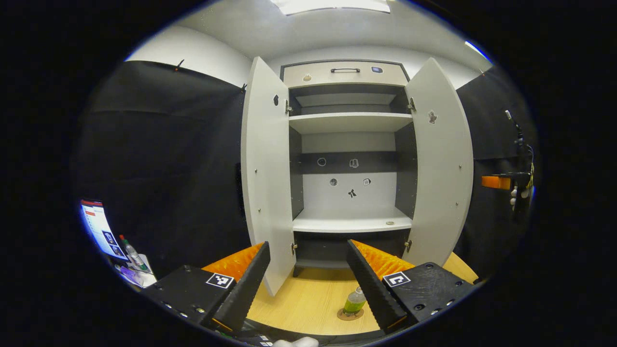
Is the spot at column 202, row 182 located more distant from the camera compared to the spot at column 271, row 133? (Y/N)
Y
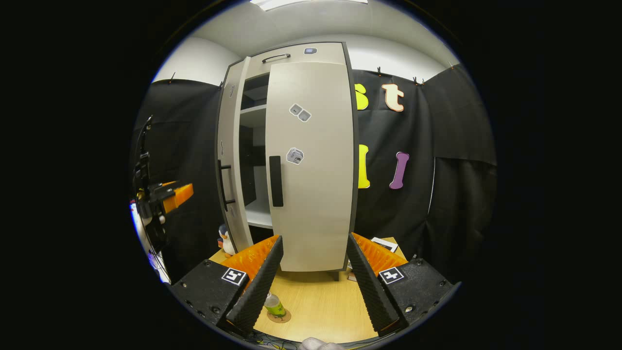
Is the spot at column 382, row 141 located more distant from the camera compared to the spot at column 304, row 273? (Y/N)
Y
